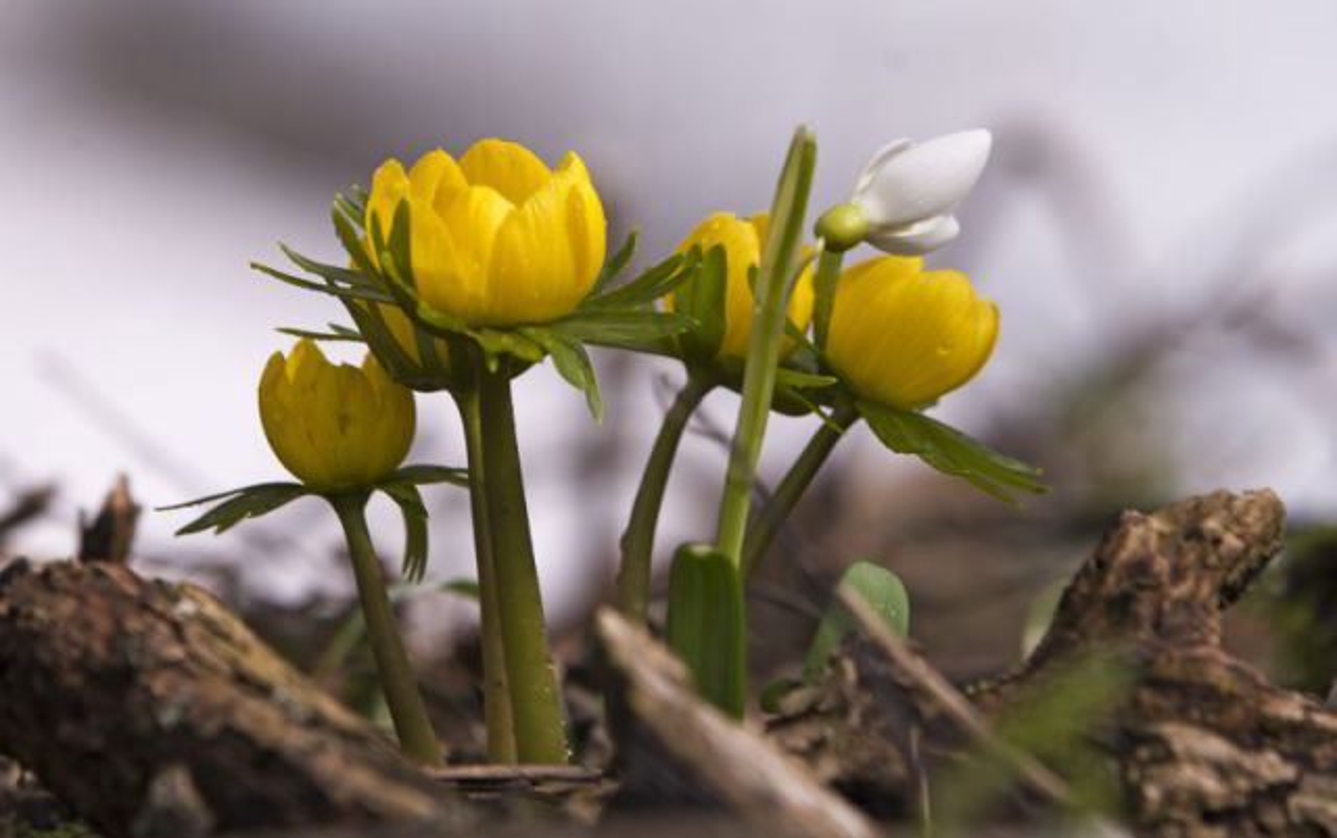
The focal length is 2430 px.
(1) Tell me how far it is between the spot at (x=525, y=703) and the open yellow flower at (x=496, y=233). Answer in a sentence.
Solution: The distance is about 0.055 meters.
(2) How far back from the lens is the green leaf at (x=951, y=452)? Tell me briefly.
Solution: Roughly 0.287 meters from the viewpoint.
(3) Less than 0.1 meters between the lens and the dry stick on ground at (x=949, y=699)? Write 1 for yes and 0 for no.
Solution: 0
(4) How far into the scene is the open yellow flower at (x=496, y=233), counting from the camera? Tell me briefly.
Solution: Looks like 0.261 meters.
